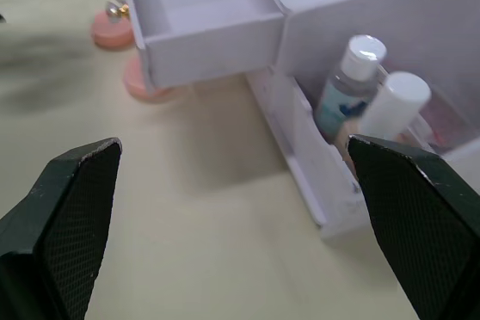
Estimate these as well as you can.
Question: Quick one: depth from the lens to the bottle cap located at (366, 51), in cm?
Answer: Its depth is about 21.1 centimeters.

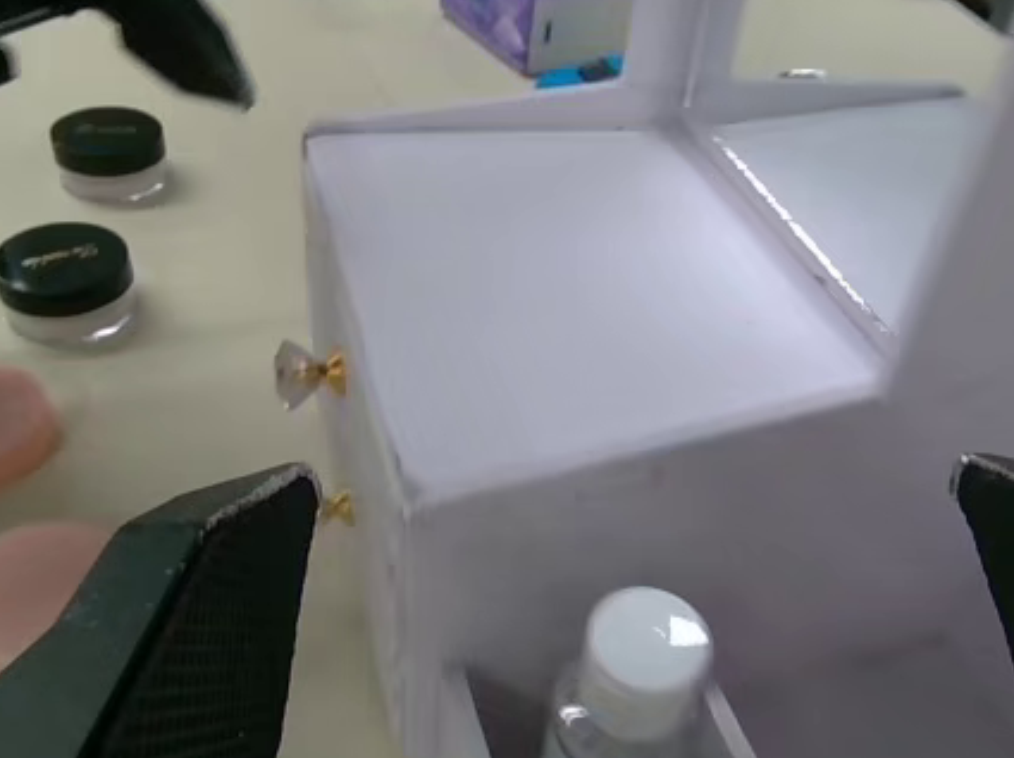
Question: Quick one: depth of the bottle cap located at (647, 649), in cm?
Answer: Its depth is about 17.5 centimeters.

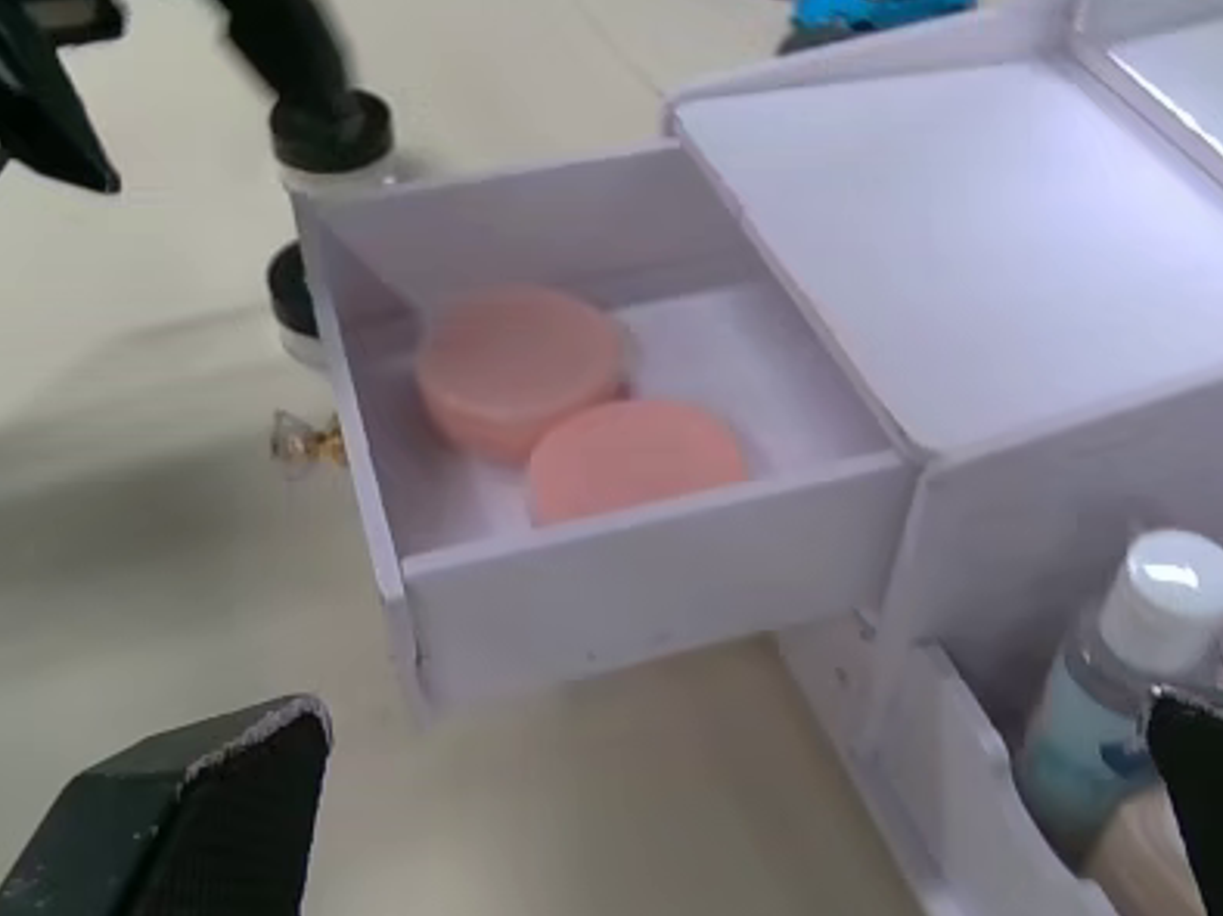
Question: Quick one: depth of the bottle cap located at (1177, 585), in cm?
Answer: Its depth is about 23.9 centimeters.

